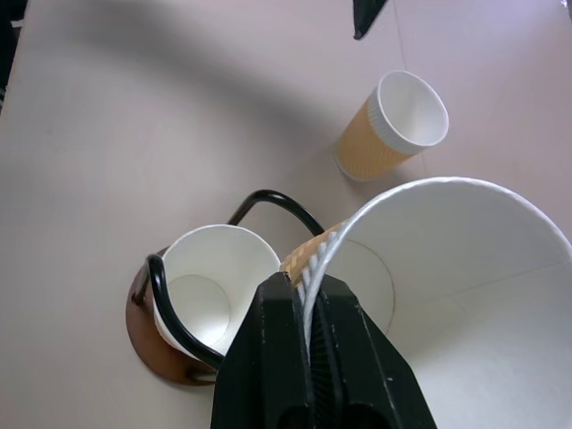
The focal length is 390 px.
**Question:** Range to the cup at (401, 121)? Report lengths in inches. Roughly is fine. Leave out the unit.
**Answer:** 14

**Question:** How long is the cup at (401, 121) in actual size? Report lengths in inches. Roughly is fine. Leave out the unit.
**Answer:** 4

